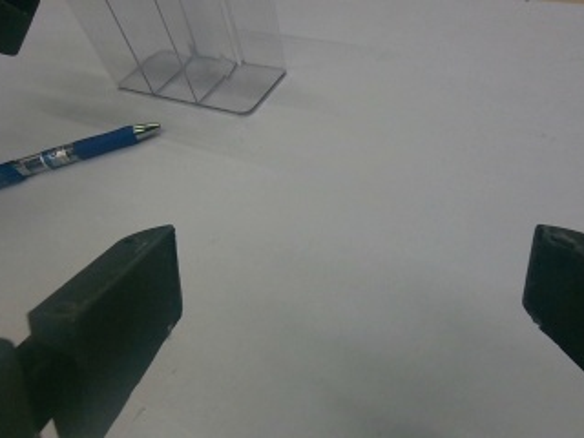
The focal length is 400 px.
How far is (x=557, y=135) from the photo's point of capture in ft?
0.700

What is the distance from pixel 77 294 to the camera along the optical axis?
6.6 centimetres

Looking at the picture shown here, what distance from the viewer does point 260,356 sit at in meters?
0.164

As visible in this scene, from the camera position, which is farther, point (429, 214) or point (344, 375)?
point (429, 214)

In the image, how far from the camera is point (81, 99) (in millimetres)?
315

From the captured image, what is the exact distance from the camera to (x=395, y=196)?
20.5cm

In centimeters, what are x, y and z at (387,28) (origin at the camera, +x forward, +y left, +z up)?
(31.5, -7.8, 15.4)

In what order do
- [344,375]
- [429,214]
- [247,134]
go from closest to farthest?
[344,375] → [429,214] → [247,134]

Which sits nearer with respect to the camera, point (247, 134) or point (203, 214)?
point (203, 214)

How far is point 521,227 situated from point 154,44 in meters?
0.238

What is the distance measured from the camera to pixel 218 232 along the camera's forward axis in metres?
0.209

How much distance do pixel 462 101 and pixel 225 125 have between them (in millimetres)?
154

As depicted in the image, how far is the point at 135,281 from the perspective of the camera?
0.075m

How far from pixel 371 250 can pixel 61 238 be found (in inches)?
6.61

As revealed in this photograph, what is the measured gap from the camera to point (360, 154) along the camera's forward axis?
0.229 m

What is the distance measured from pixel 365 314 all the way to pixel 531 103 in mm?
174

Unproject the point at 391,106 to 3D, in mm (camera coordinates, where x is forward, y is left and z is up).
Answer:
(252, -64, 72)

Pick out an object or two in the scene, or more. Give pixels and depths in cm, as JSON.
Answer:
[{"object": "pen", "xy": [48, 163], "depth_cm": 25.8}]
